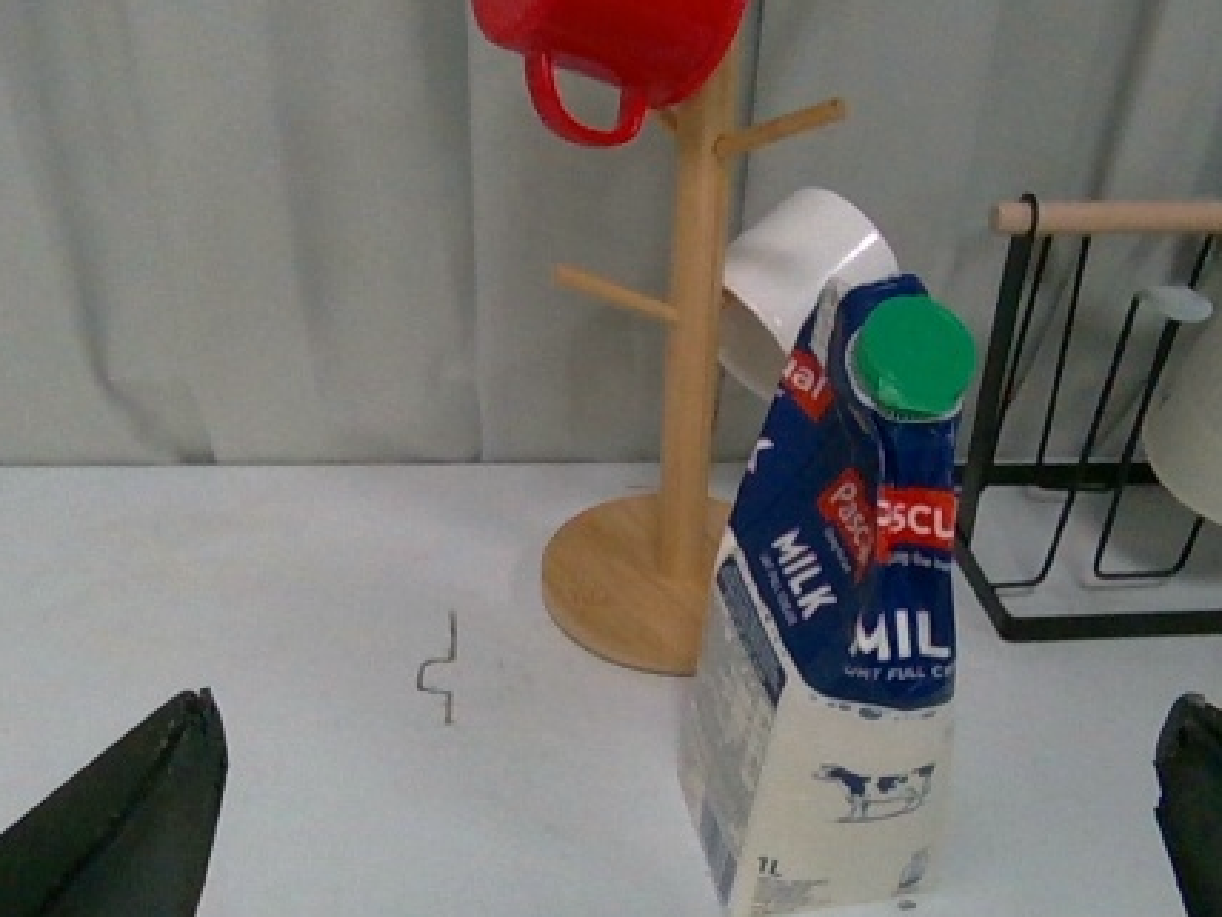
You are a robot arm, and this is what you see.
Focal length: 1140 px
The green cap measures 29mm across.
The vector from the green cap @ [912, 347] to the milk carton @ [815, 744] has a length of 114mm.
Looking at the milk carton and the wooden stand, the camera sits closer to the milk carton.
